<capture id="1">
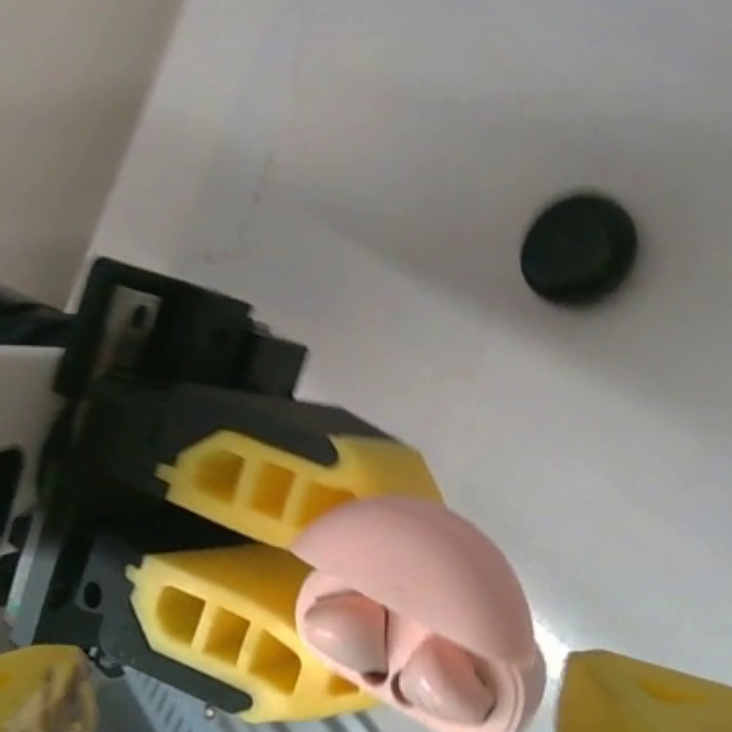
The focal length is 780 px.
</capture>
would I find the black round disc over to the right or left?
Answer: Right.
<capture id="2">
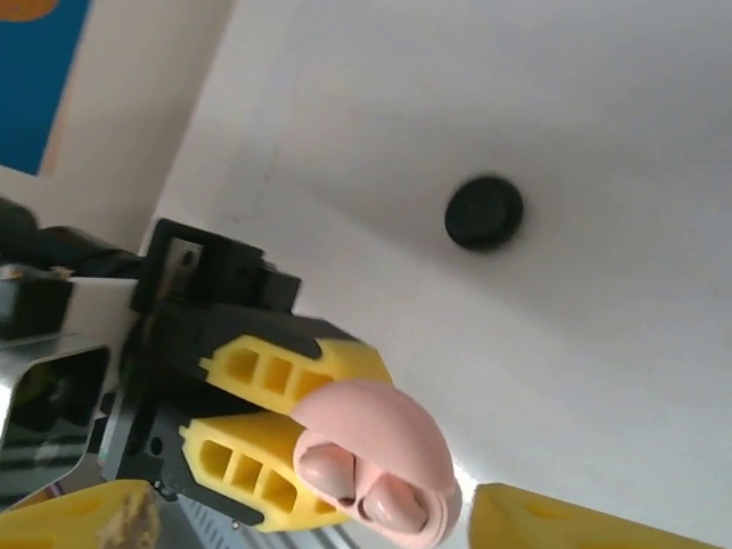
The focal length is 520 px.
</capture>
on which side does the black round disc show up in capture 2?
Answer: Right.
